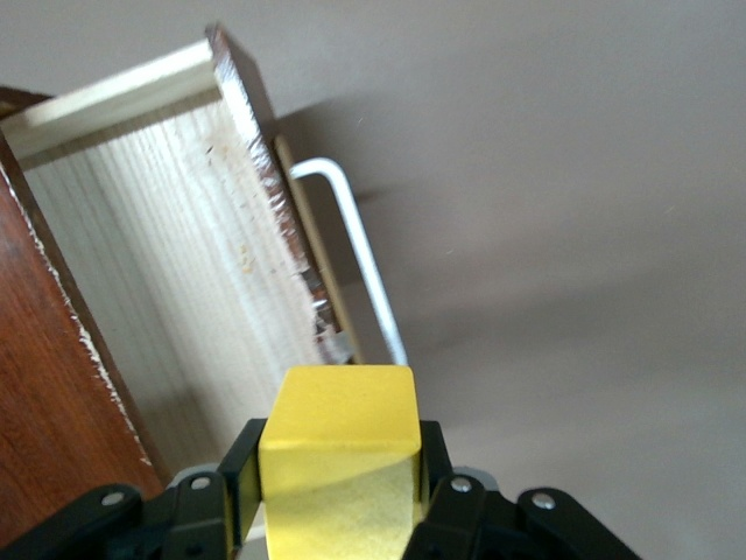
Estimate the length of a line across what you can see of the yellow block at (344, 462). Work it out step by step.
Real span ≈ 4.7 cm
Edges: (259, 462), (420, 462)
Apparent span = 420 - 259 = 161 px
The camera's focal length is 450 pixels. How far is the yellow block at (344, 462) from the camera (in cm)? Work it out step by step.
Depth = focal length * real span / apparent span = 450 * 4.7 / 161 = 13.1 cm
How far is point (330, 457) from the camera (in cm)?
13.0
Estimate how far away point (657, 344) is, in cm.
46.1
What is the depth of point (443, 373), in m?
0.481
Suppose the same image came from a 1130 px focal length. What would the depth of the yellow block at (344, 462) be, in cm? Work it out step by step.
Depth = focal length * real span / apparent span = 1130 * 4.7 / 161 = 33.0 cm
